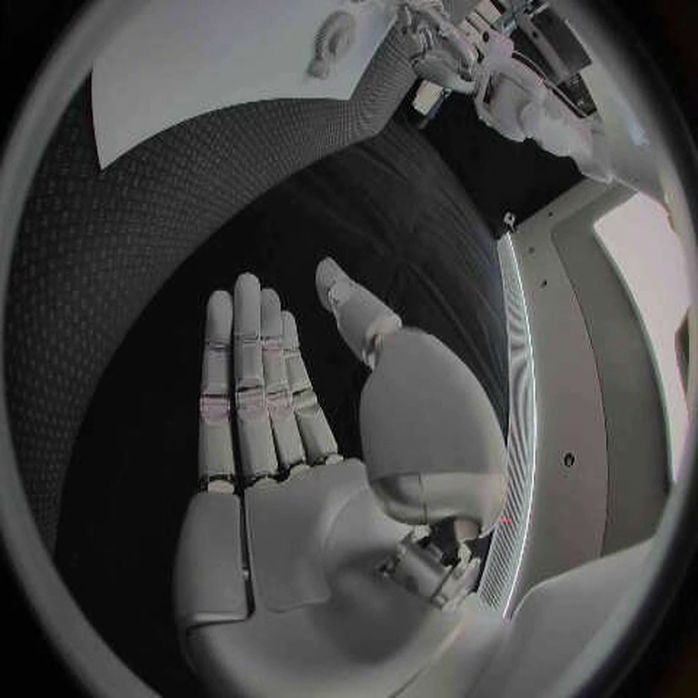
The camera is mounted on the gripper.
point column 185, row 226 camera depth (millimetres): 146
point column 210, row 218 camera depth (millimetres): 176
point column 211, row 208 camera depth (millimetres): 169
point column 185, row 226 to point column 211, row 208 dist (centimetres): 4
